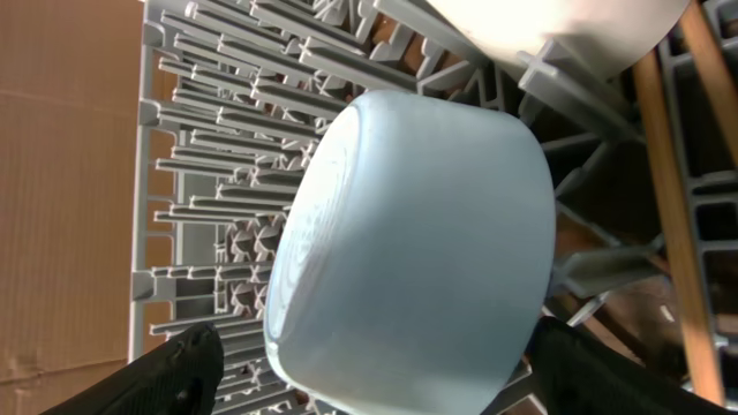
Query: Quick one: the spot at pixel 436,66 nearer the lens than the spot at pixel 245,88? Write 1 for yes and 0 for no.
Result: 1
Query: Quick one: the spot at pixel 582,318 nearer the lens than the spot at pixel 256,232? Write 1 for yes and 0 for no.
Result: 1
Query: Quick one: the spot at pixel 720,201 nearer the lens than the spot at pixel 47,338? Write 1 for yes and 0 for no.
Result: 1
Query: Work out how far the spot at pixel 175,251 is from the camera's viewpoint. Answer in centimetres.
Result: 43.1 centimetres
